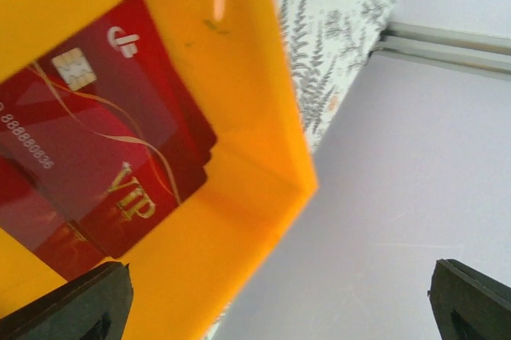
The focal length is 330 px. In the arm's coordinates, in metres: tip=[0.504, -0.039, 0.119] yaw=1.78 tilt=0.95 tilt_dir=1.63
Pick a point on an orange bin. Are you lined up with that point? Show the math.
Orange bin: pixel (195, 260)
Going straight down, the gripper lands at: (140, 190)
Error right in the image ~ 0.002 m
Error up in the image ~ -0.029 m
Image right, in the arm's axes = (cos(yaw), sin(yaw)) = (cos(1.78), sin(1.78)) = (-0.208, 0.978)
Image up, in the arm's axes = (-sin(yaw), cos(yaw)) = (-0.978, -0.208)
Move = error right * image right + error up * image up = 0.002 * (-0.208, 0.978) + (-0.029) * (-0.978, -0.208) = (0.028, 0.008) m
New position = tip + move = (0.504, -0.039) + (0.028, 0.008) = (0.532, -0.031) m
Length of the move = sqrt(0.028**2 + 0.008**2) = 0.029 m
Lined up (within 0.02 m)? 0.029 >= 0.02, so no
